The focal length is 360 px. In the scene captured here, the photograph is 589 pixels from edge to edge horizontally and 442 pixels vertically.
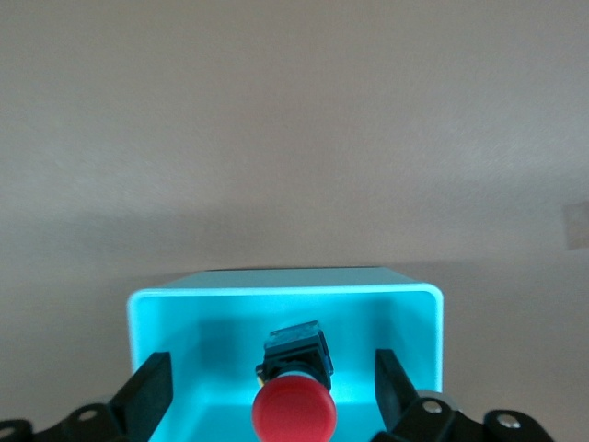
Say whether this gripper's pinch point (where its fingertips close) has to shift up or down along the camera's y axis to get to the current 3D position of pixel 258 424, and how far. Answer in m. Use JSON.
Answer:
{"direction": "down", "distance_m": 0.026}

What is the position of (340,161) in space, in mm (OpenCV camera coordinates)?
(27, -40, 223)

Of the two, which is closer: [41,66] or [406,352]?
[406,352]

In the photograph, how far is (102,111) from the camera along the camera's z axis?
8.84 inches

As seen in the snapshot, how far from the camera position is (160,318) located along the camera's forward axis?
18.3 cm

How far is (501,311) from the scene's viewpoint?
228 millimetres

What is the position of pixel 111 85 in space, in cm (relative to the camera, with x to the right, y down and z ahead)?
(-11.7, -8.8, 22.3)

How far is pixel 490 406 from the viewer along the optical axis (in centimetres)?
23.4

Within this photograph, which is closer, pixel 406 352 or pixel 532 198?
pixel 406 352

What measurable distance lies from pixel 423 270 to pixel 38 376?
268mm

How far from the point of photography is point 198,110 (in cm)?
22.3

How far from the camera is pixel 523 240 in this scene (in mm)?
224

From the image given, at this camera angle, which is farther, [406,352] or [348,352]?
[348,352]

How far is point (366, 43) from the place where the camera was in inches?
8.50

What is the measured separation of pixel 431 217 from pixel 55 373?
270 mm

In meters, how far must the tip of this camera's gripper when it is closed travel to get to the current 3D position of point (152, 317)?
0.064

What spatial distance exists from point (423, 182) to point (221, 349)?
6.67 inches

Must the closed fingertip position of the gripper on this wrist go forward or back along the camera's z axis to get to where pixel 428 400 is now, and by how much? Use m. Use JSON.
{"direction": "back", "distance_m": 0.056}

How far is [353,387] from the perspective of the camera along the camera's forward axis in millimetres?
234

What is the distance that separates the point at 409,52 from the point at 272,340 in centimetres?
19.2

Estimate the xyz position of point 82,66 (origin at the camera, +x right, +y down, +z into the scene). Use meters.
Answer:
(-0.135, -0.100, 0.222)

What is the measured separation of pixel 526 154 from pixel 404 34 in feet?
0.346

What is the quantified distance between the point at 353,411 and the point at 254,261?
0.116 m

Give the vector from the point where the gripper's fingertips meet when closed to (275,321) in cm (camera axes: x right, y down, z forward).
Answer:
(-0.4, 0.1, 6.8)

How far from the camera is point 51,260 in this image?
0.765 ft
